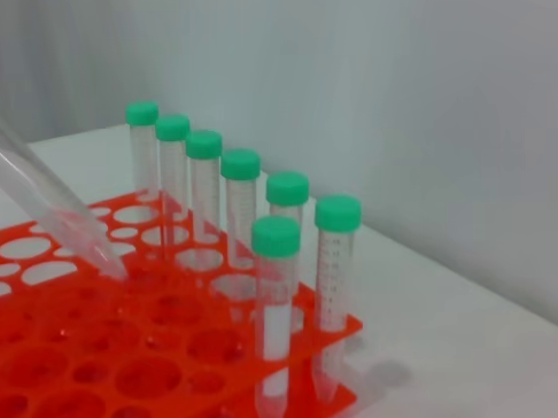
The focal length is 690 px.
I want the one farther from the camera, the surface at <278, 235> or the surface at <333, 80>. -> the surface at <333, 80>
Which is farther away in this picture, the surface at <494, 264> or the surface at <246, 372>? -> the surface at <494, 264>
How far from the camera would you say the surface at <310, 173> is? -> 60.7 cm
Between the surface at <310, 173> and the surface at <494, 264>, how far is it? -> 18.5 cm
